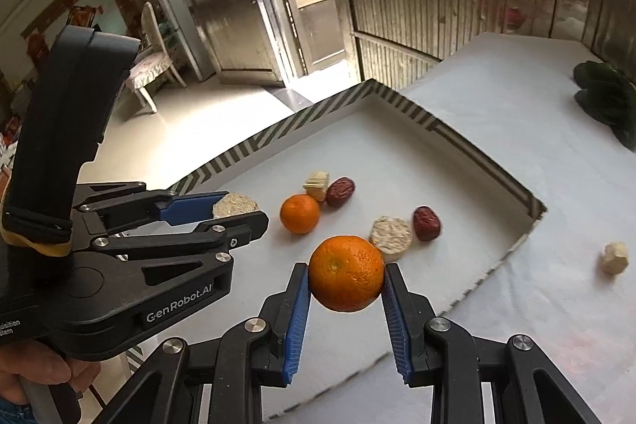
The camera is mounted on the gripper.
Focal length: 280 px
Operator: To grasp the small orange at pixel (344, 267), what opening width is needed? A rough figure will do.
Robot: roughly 30 mm
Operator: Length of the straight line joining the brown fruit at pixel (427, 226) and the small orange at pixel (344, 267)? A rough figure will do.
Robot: roughly 105 mm
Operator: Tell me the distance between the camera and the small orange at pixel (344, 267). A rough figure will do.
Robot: roughly 106 mm
